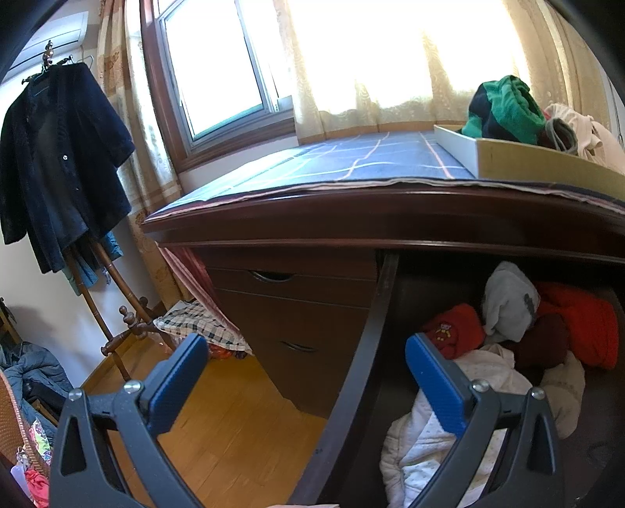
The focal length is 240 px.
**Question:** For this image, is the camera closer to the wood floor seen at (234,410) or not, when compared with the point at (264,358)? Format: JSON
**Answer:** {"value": false}

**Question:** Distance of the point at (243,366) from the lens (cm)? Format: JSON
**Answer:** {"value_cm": 93.7}

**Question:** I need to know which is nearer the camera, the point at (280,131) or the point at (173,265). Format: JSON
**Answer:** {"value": "point at (173,265)"}

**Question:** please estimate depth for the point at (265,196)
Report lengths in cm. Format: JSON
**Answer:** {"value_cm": 21.0}

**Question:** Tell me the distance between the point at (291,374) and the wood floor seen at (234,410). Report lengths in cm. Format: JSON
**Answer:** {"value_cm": 44.3}

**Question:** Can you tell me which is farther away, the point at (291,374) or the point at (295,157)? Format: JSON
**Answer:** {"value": "point at (291,374)"}

